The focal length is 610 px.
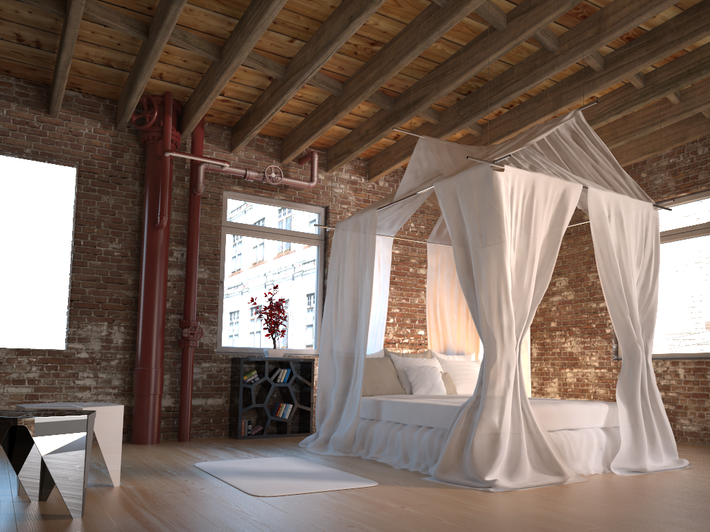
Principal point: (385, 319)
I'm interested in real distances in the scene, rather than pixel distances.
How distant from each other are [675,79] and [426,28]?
2.42m

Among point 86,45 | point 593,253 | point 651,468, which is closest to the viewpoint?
point 651,468

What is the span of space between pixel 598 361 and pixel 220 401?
4.47 metres

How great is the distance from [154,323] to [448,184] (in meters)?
3.21

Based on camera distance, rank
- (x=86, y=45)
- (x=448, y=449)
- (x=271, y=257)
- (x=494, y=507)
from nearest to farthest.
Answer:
(x=494, y=507)
(x=448, y=449)
(x=86, y=45)
(x=271, y=257)

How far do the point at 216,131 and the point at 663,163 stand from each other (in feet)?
16.3

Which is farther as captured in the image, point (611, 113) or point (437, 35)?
point (611, 113)

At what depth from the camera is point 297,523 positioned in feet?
9.36

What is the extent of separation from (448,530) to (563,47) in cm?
413

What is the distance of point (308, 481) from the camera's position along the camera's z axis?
390 centimetres

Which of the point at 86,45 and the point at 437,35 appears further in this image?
the point at 86,45

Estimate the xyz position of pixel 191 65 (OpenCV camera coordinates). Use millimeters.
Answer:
(-1752, -2272, 5478)

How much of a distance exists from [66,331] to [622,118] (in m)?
6.09

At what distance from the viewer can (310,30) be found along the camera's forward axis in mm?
4990

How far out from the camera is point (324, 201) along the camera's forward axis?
288 inches

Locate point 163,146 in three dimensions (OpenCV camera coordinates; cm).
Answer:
(-214, -166, 588)

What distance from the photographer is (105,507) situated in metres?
3.13

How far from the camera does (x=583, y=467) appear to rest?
435 cm

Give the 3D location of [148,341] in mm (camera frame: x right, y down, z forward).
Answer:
(-2267, 220, 5842)

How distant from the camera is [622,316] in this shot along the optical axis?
4.71m

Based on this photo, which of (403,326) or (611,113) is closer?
(611,113)

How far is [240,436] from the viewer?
20.6ft

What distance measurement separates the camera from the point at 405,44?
494 cm
